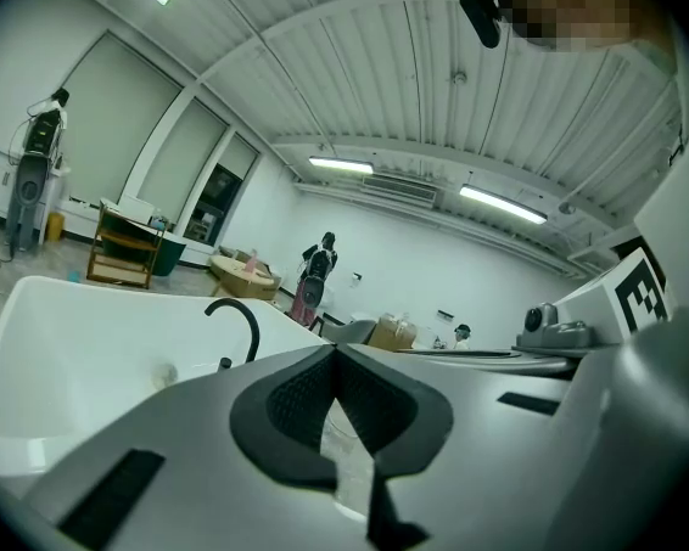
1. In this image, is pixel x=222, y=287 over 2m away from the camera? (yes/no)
Yes.
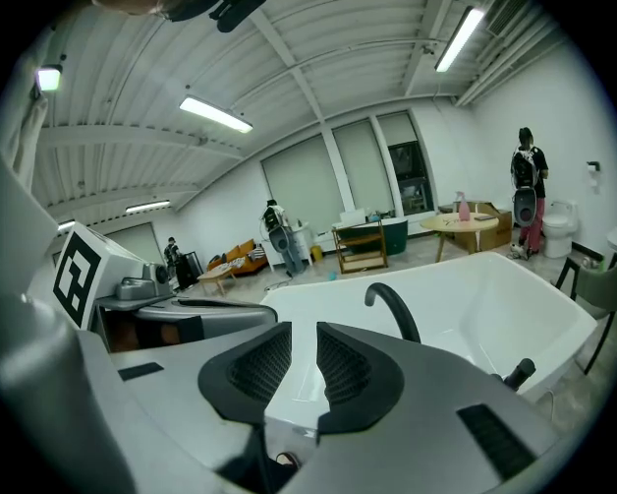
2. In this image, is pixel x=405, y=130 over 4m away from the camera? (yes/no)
No.
